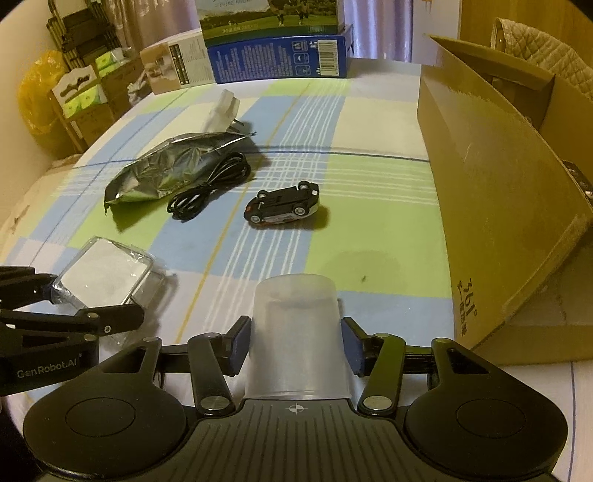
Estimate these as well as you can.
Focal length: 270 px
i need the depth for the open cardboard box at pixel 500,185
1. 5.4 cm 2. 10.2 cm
2
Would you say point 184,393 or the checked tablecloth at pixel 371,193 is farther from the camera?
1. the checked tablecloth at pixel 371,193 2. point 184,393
1
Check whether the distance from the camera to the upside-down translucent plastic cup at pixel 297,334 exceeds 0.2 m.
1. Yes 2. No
2
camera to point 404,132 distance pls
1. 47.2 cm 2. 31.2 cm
2
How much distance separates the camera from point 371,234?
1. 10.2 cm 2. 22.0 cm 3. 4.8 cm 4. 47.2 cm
2
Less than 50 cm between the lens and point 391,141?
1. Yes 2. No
1
